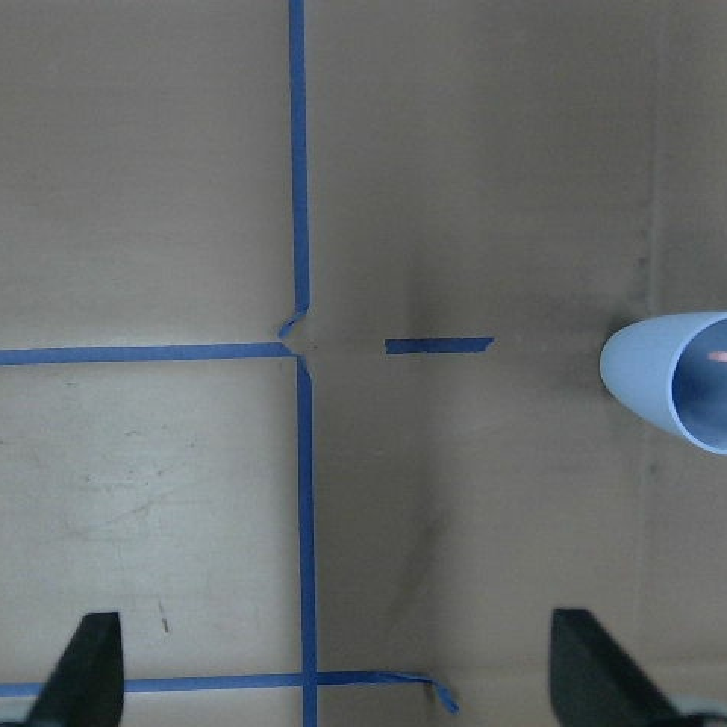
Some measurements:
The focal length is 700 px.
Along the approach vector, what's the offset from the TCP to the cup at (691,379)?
~30.7 cm
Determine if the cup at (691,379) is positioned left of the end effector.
Nope
